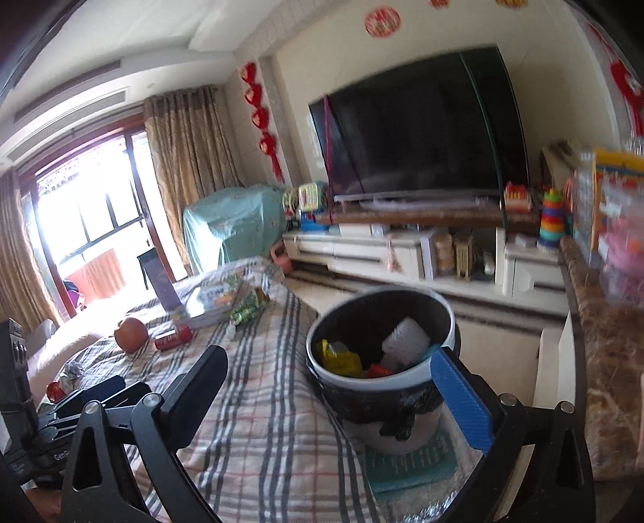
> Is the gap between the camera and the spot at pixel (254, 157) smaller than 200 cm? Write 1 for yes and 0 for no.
0
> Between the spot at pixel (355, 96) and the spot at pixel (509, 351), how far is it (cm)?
Approximately 146.3 cm.
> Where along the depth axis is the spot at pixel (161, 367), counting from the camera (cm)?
Approximately 37.9 cm.
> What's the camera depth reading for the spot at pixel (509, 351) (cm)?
Approximately 72.7 cm.
